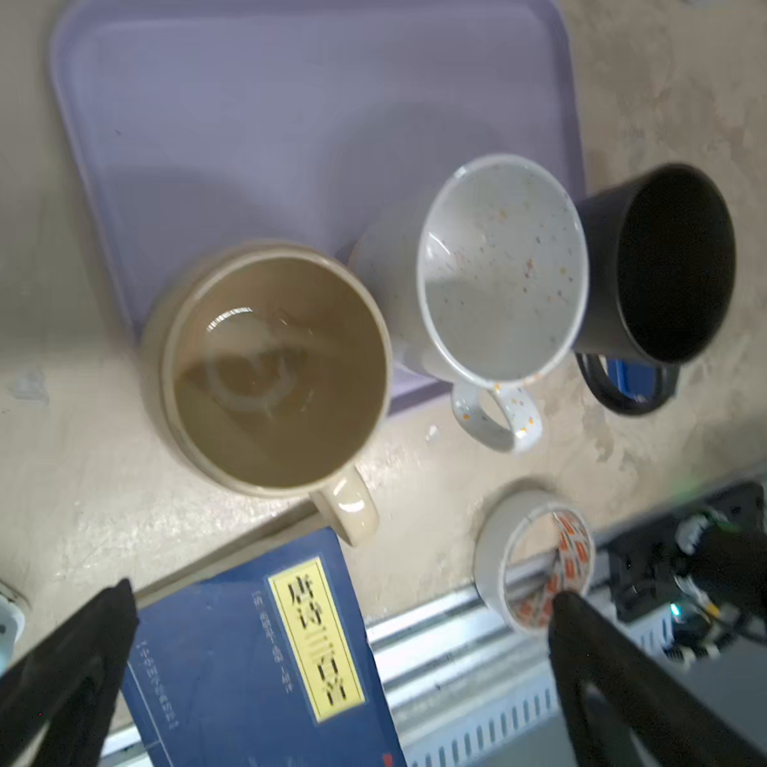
Operator: up or down in the picture so the gripper points at the lilac tray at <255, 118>
1. up 2. down
Robot: 1.
Operator: Is the gripper's aim off the handle at <514, 438> by no more than 4 cm?
1. Yes 2. No
Robot: 2.
Operator: Which direction, left or right, aligns the end effector with the lilac tray?
1. right 2. left
Robot: 2.
